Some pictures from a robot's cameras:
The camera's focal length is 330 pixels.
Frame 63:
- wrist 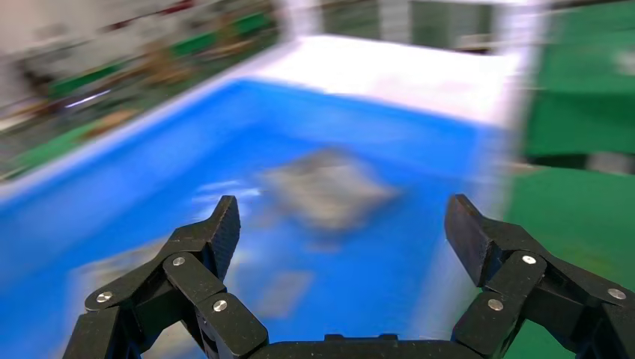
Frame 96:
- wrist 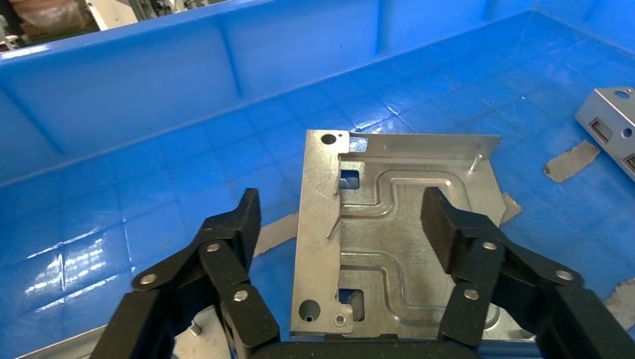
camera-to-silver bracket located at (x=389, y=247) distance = 9.3 in
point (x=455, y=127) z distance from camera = 13.7 in
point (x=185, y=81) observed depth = 12.9 in
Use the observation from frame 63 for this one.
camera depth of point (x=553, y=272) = 4.1 in
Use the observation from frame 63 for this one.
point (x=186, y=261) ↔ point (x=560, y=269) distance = 4.7 in
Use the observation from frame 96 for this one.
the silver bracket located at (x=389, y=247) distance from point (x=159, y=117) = 10.6 in
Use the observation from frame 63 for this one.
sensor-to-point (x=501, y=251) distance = 4.4 in
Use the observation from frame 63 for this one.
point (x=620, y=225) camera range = 23.5 in
